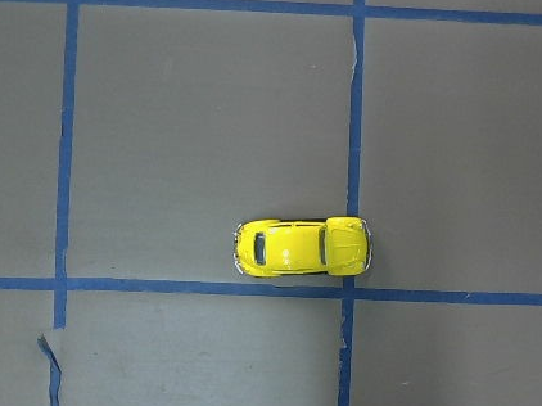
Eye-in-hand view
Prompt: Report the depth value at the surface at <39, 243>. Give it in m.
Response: 0.509 m

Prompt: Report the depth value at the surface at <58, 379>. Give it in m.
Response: 0.504 m

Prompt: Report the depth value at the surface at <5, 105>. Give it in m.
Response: 0.515 m

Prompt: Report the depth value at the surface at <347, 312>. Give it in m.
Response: 0.497 m

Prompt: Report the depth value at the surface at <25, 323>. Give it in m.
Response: 0.507 m

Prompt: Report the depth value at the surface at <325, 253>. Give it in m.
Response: 0.463 m

